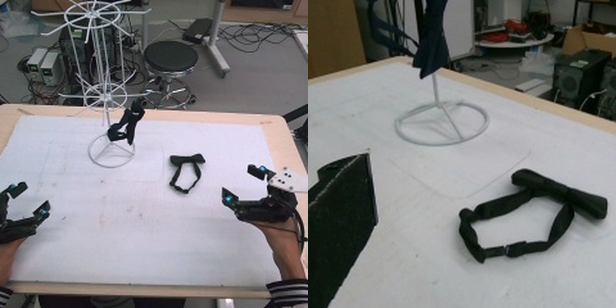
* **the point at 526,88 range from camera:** 1.85 m
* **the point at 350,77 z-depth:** 0.66 m
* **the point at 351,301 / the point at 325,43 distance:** 2.02 m
